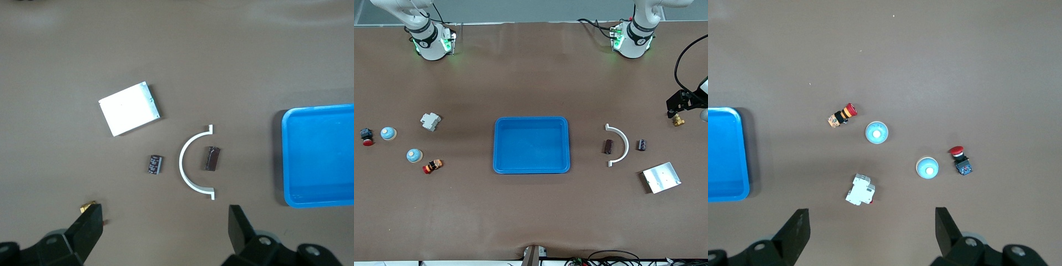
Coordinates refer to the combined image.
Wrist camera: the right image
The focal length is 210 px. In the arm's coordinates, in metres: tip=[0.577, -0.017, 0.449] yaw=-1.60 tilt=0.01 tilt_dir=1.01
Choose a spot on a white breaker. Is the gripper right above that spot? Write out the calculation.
White breaker: pixel (861, 190)
Spot straight below the gripper: (882, 138)
Gap right in the image: about -0.060 m
Gap up in the image: about -0.144 m
Image right, in the arm's axes = (cos(yaw), sin(yaw)) = (cos(-1.60), sin(-1.60)) = (-0.029, -1.000)
Image up, in the arm's axes = (-sin(yaw), cos(yaw)) = (1.000, -0.029)
Move = gap right * image right + gap up * image up = -0.060 * (-0.029, -1.000) + (-0.144) * (1.000, -0.029) = (-0.142, 0.064) m
New position = tip + move = (0.577, -0.017) + (-0.142, 0.064) = (0.435, 0.047) m
Distance to move = sqrt((-0.142)^2 + 0.064^2) = 0.156 m
Lined up (within 0.02 m)? 0.156 >= 0.02, so no
